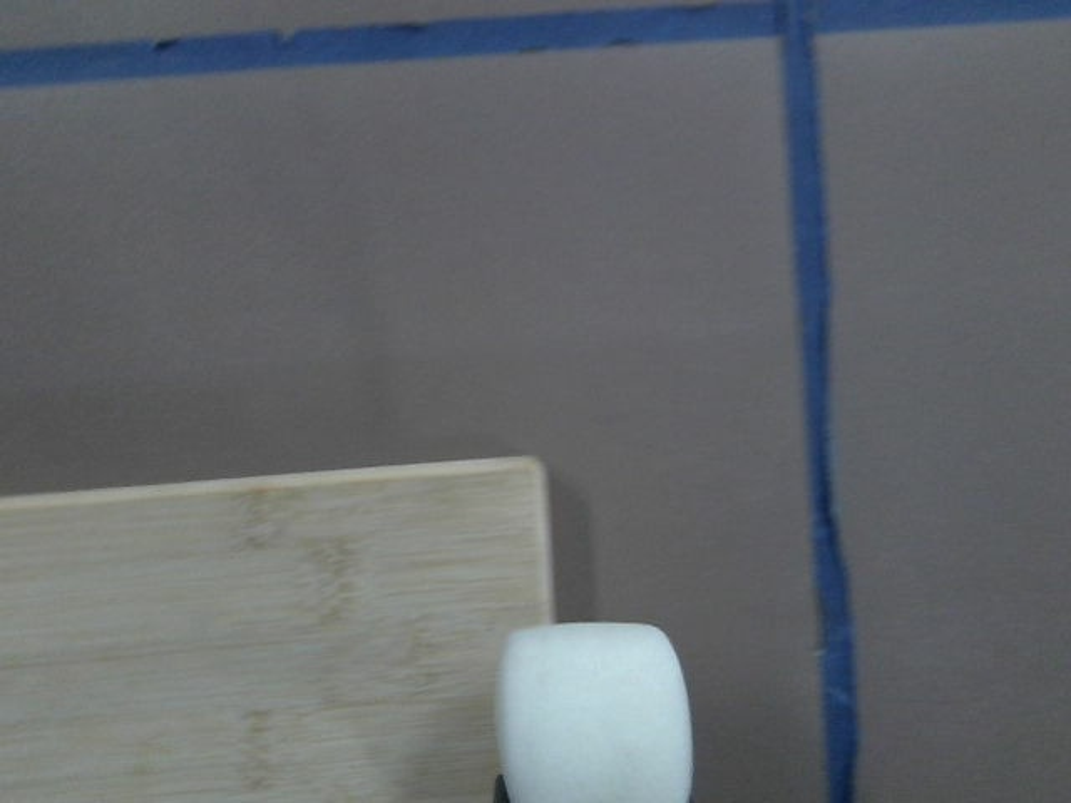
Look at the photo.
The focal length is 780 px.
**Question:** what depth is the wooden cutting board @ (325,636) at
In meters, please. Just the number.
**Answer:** 0.183

